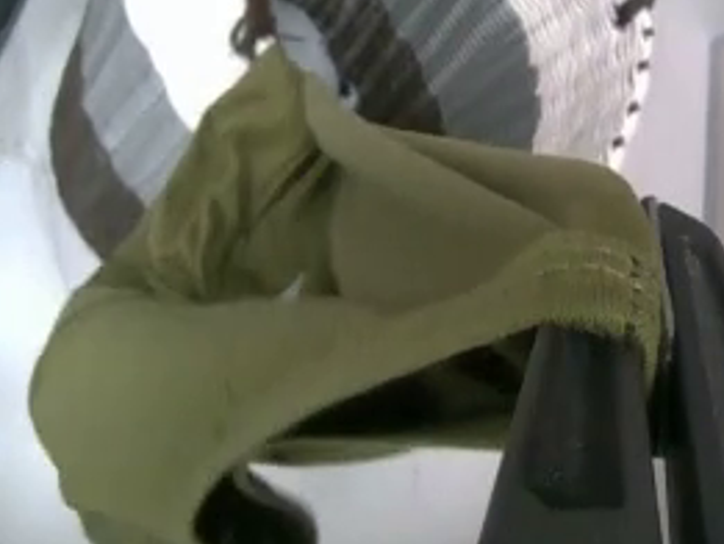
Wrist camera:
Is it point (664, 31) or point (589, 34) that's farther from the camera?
That would be point (664, 31).

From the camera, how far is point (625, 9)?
62.4 centimetres, roughly.

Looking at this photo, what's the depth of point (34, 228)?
Around 88.6 centimetres.

